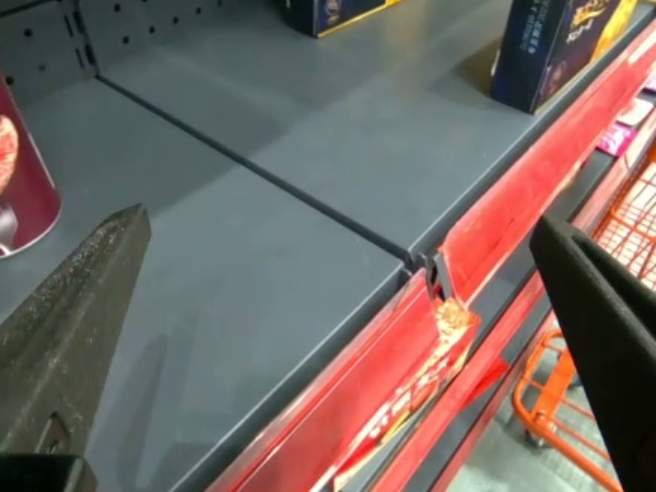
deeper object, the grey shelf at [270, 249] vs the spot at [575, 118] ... the spot at [575, 118]
